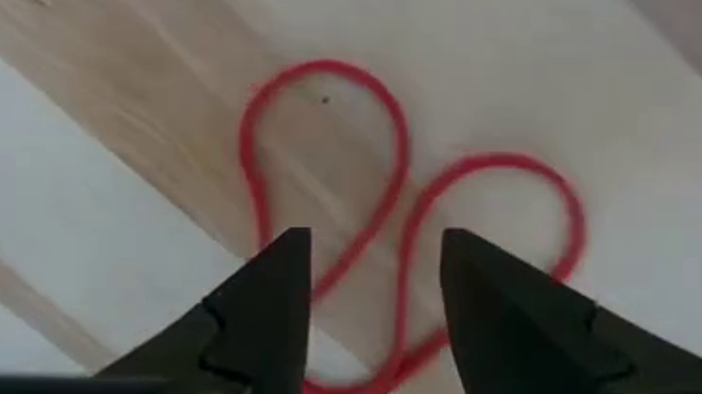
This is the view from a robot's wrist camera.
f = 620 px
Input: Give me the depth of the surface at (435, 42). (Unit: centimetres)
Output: around 11.7 cm
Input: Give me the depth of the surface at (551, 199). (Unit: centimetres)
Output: around 12.7 cm
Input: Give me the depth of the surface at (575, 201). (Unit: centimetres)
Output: around 12.7 cm
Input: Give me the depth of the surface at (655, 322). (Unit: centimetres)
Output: around 13.6 cm
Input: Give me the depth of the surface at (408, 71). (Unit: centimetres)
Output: around 11.9 cm
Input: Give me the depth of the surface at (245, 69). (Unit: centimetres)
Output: around 11.8 cm
